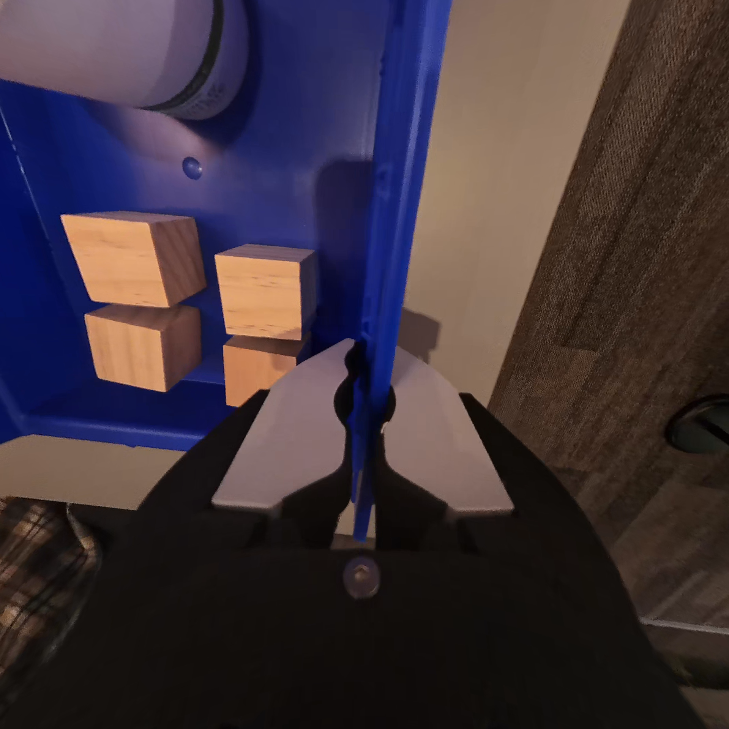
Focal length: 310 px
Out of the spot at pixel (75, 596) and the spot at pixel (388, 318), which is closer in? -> The spot at pixel (388, 318).
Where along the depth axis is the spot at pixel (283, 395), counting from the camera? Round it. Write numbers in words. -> Nine centimetres.
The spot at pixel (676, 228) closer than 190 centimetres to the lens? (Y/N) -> Y.
